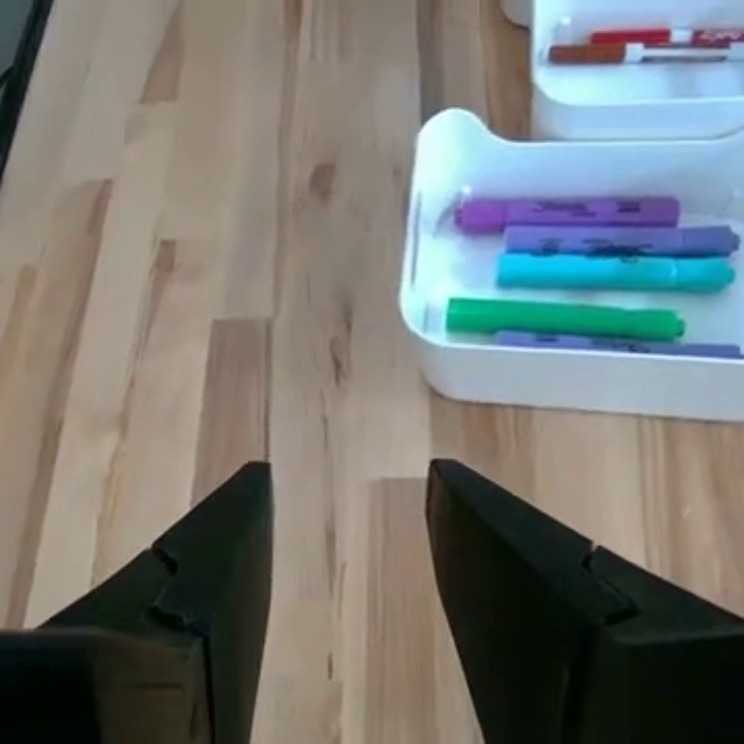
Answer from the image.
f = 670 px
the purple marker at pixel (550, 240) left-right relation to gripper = Right.
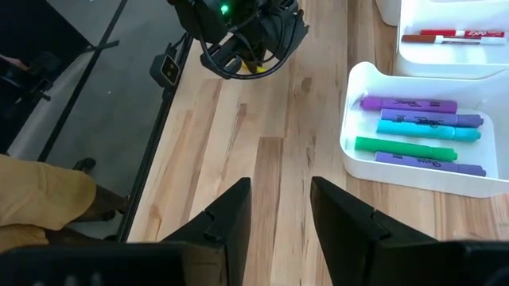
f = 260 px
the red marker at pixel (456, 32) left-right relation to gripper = Right.
